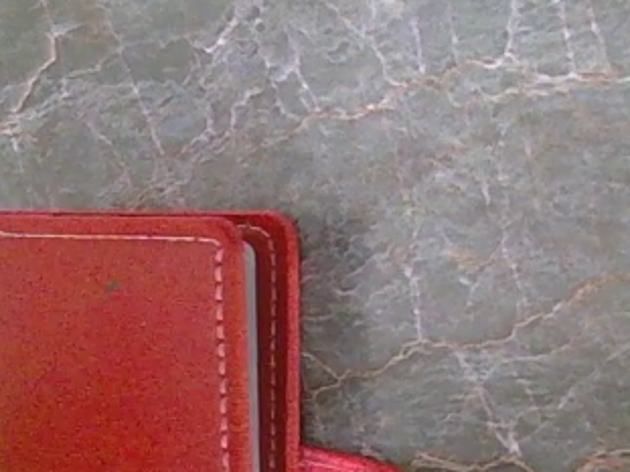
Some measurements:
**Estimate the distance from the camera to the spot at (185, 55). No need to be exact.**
149 mm

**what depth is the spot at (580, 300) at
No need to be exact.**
112 mm

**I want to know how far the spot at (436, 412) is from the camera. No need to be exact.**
125 mm

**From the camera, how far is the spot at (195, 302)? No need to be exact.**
122 mm

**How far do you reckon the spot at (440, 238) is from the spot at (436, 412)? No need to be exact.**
28 mm

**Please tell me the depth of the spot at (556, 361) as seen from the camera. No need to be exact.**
114 mm

